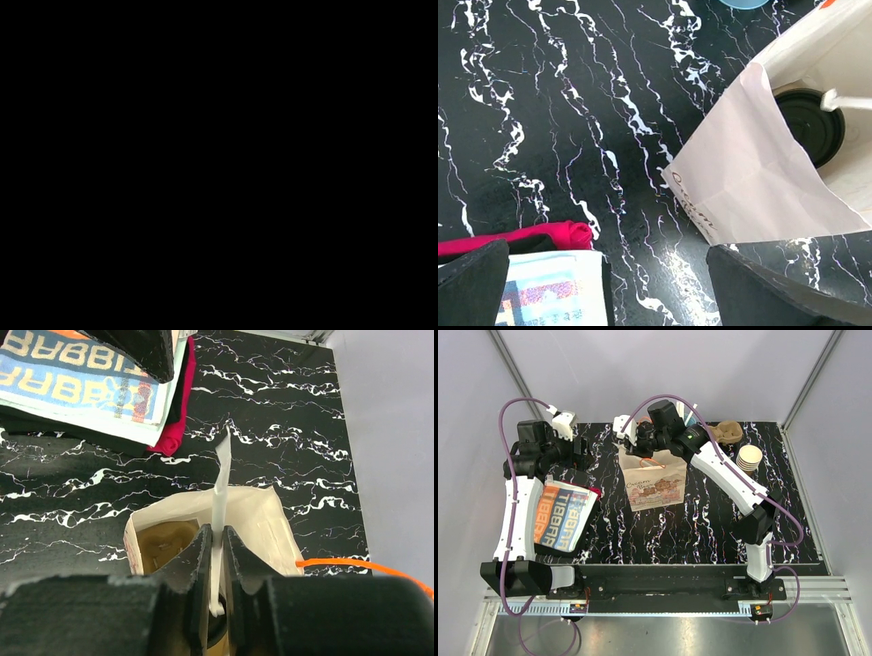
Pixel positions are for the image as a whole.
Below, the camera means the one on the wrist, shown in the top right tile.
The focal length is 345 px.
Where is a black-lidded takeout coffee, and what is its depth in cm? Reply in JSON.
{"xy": [809, 124], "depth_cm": 34.3}
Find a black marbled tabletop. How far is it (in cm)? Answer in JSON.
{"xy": [508, 98], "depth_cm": 44.6}
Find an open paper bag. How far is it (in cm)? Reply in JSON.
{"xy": [745, 186], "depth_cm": 26.2}
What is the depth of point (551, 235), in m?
0.397
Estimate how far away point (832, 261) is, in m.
0.447
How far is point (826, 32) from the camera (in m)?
0.253
